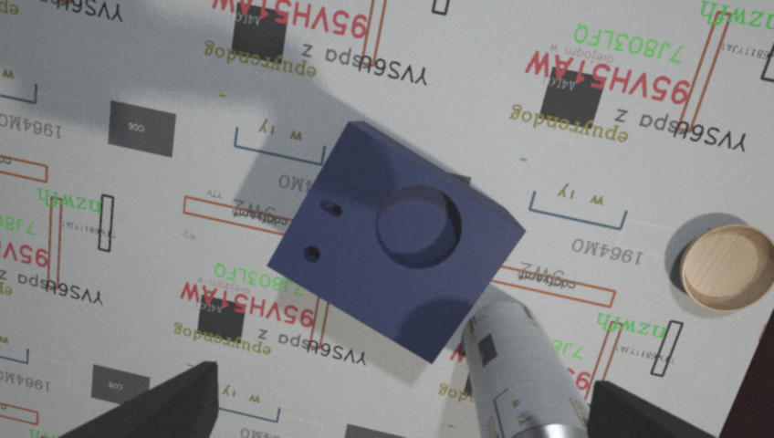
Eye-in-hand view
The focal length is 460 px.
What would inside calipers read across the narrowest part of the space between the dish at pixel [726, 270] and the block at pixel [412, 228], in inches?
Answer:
4.3 inches
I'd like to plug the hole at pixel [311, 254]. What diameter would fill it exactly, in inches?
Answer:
0.4 inches
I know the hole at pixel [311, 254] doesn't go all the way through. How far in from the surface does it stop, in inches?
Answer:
0.5 inches
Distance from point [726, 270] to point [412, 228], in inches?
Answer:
8.0 inches
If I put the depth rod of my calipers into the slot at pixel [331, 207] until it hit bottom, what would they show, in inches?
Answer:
0.3 inches
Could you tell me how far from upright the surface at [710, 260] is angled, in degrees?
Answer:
90 deg
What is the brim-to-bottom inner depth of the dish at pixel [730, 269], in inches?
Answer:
0.4 inches
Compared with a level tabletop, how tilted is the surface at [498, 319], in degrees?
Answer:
90 deg
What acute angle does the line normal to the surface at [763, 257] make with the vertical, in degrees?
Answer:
45 deg
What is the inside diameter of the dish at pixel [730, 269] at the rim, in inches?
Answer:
2.1 inches
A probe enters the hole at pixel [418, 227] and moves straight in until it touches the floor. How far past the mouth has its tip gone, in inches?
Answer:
0.5 inches
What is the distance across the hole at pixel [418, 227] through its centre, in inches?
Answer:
1.8 inches
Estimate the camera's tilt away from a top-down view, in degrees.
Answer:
13 deg
